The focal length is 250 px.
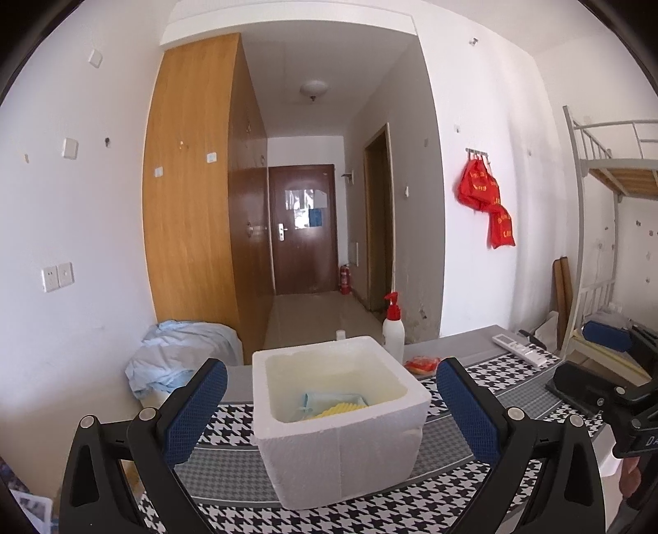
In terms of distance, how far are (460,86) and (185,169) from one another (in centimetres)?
190.1

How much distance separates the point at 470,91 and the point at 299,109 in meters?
2.052

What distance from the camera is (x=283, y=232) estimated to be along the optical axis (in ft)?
12.396

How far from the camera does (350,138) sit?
10.510 ft

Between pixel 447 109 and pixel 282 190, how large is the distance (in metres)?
2.855

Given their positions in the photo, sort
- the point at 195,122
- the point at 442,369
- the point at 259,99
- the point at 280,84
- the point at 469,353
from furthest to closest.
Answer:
the point at 259,99 → the point at 280,84 → the point at 195,122 → the point at 469,353 → the point at 442,369

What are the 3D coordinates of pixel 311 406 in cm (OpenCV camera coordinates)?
(-2.9, 17.8, 34.3)

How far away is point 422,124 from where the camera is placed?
140.0 cm

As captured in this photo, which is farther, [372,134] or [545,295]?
[372,134]

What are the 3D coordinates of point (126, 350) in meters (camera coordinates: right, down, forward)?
(-1.056, 0.333, 0.957)

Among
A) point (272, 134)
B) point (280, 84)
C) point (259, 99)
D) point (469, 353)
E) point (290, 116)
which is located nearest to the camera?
point (469, 353)

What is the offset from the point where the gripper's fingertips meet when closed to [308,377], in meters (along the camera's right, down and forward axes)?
(-0.032, 0.097, 0.216)

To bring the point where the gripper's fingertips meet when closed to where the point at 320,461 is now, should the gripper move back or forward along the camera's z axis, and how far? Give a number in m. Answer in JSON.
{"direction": "forward", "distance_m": 0.067}

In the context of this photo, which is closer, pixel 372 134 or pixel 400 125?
pixel 400 125

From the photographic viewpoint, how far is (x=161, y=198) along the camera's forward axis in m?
1.188

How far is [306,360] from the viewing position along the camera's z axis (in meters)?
0.343

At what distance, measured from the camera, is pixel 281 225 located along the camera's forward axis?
3750 mm

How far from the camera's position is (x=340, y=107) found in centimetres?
251.4

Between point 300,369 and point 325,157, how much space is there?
153.97 inches

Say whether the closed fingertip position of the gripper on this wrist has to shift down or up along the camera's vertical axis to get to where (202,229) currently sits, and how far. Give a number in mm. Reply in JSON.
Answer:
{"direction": "up", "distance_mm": 354}

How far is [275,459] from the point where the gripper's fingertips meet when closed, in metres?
0.147

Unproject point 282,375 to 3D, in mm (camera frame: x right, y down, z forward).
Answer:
(-68, 126, 336)

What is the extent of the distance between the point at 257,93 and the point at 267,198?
175.8 centimetres

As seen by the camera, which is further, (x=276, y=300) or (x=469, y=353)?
(x=276, y=300)

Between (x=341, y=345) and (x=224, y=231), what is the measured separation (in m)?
1.197

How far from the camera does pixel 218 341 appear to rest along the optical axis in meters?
1.242

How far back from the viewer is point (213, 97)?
3.582 feet
